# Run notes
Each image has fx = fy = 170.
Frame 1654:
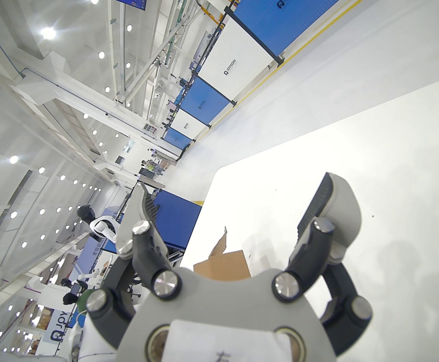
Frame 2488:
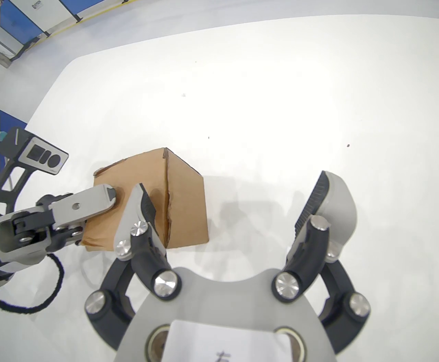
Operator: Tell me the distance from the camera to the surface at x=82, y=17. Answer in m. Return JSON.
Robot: {"result_m": 2.82}
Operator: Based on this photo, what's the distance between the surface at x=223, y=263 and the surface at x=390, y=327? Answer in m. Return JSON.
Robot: {"result_m": 0.15}
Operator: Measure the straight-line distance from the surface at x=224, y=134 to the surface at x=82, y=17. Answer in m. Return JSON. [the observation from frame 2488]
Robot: {"result_m": 4.87}
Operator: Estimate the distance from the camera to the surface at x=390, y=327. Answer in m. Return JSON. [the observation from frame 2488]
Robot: {"result_m": 0.12}
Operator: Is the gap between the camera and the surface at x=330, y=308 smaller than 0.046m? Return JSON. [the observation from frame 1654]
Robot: {"result": false}
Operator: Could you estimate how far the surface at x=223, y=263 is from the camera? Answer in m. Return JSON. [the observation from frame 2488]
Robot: {"result_m": 0.17}
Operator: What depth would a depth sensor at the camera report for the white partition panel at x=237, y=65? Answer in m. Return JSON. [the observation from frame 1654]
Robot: {"result_m": 3.14}
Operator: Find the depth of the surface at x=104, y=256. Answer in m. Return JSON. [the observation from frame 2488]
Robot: {"result_m": 0.21}
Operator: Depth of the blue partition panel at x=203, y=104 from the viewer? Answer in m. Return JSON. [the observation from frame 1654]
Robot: {"result_m": 4.30}
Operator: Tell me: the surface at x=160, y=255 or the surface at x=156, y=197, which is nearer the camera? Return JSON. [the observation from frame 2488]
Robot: {"result": "surface at x=160, y=255"}
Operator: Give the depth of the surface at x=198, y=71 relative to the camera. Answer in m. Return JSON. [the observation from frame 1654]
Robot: {"result_m": 3.51}
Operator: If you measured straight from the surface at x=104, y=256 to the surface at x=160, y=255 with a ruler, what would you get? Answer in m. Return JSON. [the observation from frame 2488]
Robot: {"result_m": 0.20}
